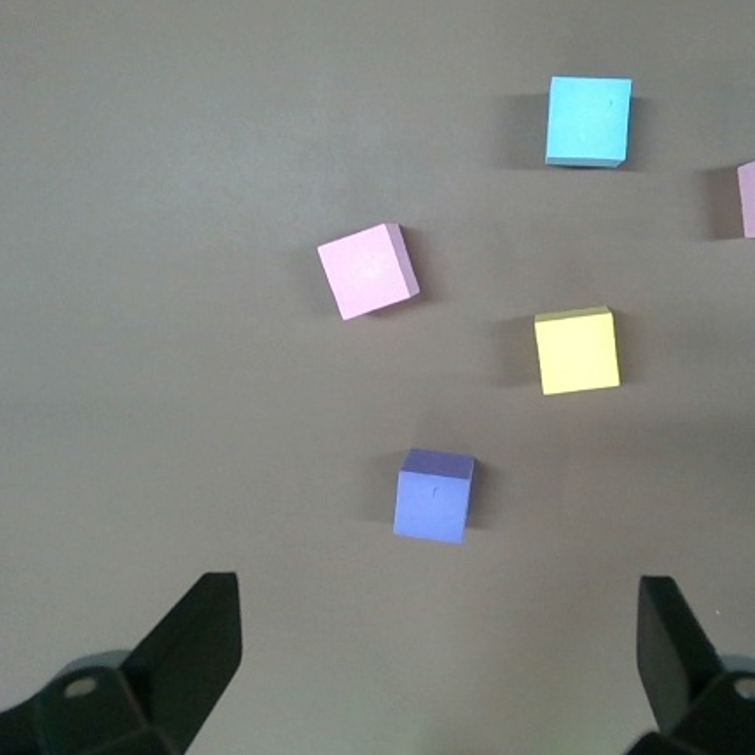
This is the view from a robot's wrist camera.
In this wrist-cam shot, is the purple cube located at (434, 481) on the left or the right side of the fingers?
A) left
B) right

A) left

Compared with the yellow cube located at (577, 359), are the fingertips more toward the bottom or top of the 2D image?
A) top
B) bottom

B) bottom

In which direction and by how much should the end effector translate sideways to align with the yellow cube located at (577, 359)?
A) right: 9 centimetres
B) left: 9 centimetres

A) right: 9 centimetres

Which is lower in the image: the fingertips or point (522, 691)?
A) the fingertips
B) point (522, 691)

B) point (522, 691)

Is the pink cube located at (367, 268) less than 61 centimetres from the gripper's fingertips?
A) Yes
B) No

A) Yes

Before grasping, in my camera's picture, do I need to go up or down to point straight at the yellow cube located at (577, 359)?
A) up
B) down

A) up

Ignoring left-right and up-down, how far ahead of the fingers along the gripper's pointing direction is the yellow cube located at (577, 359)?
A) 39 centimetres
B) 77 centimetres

A) 39 centimetres

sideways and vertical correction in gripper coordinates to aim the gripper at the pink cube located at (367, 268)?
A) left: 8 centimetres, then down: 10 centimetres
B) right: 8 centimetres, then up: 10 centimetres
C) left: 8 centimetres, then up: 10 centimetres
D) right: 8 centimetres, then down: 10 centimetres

C) left: 8 centimetres, then up: 10 centimetres

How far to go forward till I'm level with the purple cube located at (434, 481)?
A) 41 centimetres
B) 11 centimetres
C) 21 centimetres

A) 41 centimetres

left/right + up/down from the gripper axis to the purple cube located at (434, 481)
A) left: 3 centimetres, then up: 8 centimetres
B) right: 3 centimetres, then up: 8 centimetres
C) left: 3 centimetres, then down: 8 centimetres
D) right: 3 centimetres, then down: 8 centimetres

C) left: 3 centimetres, then down: 8 centimetres

